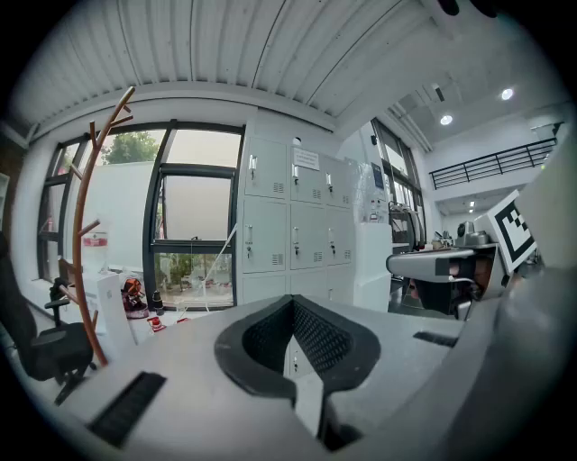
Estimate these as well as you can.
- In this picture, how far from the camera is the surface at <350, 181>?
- 1.14 meters
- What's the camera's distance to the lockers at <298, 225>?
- 0.88 meters
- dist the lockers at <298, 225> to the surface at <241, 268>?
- 0.44 meters
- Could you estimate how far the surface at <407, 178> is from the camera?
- 3.37 meters
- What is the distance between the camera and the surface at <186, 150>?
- 1.27 meters
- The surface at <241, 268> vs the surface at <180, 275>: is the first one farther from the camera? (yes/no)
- No
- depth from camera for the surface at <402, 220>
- 2.09 meters
